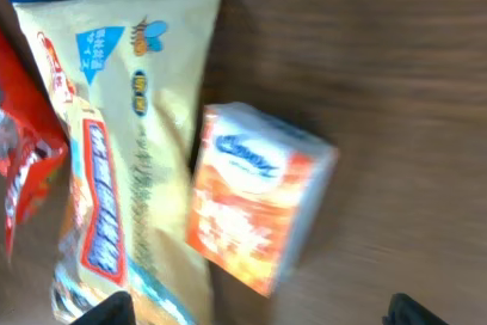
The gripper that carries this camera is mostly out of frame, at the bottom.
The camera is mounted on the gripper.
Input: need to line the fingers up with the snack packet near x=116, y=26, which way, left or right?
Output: Left
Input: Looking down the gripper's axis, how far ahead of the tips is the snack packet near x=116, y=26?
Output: 116 millimetres
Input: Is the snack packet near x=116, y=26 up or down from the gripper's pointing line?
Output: Up
